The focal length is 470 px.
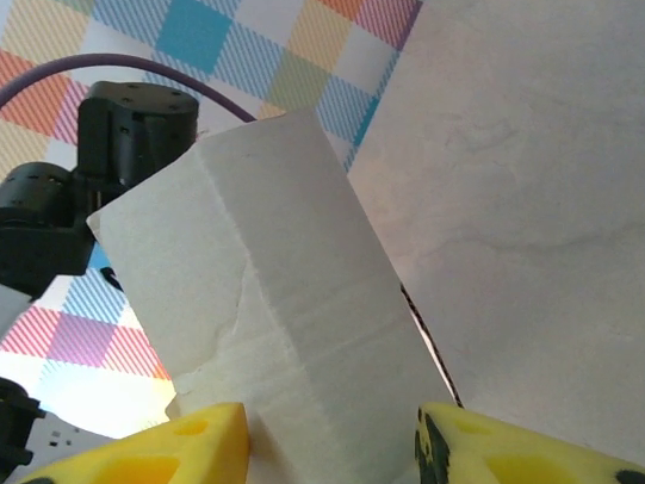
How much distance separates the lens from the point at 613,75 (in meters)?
0.39

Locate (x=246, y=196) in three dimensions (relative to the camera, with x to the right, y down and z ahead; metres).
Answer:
(-0.018, -0.011, 0.108)

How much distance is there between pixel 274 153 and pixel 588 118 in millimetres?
385

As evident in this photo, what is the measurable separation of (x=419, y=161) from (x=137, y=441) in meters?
0.57

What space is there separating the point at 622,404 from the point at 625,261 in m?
0.10

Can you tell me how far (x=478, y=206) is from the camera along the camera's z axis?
0.48 m

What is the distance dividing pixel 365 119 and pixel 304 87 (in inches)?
4.82

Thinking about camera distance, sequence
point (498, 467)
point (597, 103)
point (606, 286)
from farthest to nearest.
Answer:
point (597, 103), point (606, 286), point (498, 467)

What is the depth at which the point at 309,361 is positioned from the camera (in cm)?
10.2

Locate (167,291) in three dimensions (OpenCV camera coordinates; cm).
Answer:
(-3.8, 1.2, 11.5)

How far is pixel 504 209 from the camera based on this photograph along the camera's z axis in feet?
1.48

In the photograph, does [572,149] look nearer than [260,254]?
No

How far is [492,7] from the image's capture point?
57.2 centimetres

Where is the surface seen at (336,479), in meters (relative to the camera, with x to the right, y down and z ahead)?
(0.003, 0.050, 0.098)

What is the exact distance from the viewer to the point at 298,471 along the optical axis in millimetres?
102

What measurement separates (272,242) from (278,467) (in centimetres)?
5.1

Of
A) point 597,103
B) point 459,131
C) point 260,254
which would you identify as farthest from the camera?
point 459,131

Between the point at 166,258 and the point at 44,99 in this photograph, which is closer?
the point at 166,258

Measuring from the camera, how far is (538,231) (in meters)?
0.41

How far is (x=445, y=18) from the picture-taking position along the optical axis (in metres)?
0.66

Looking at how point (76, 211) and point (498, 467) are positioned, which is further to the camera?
point (76, 211)

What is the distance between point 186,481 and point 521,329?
1.253 feet

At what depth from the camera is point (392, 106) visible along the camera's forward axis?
0.71 meters
